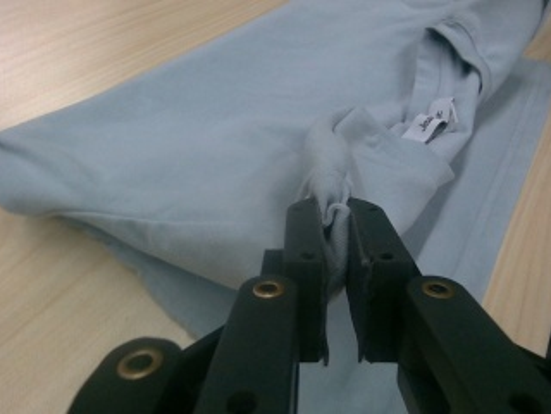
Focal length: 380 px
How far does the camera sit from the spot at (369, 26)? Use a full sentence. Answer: Along the camera's viewing axis, the spot at (369, 26) is 31.4 centimetres out.
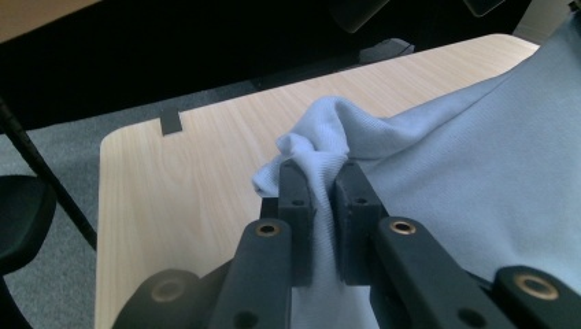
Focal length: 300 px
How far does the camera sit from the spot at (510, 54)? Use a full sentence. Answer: Along the camera's viewing axis, the spot at (510, 54) is 42.1 centimetres out.
